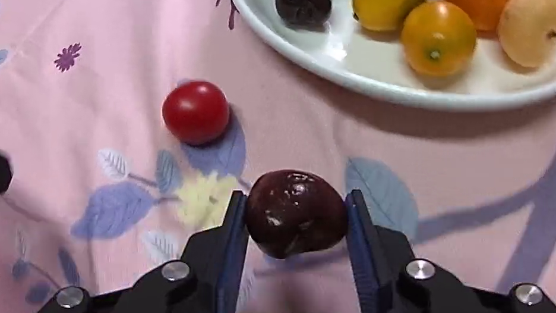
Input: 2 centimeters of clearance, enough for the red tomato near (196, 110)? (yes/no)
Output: No
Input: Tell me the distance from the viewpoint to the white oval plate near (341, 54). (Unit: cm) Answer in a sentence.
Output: Its depth is about 19.7 centimeters.
